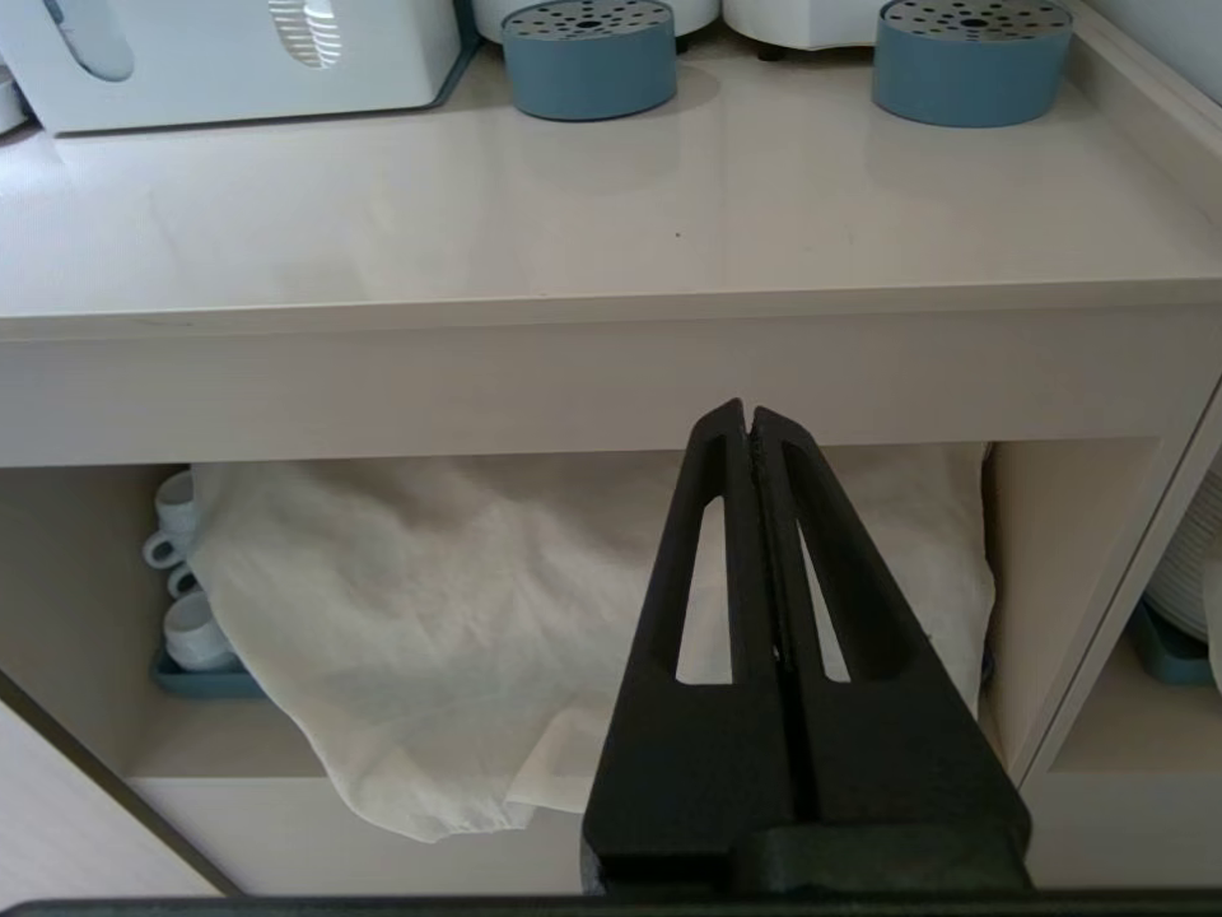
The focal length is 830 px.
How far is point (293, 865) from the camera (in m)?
0.873
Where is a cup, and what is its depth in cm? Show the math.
Pixel: (197, 645)
Edges: (175, 602), (210, 670)
Size in pixels = sqrt((210 - 175)^2 + (670 - 602)^2) = 76 px
Real size: about 7.2 cm
Depth = focal length * real size / size in pixels = 830 * 7.2 / 76 = 78.6 cm
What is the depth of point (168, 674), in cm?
78.9
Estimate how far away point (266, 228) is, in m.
0.456
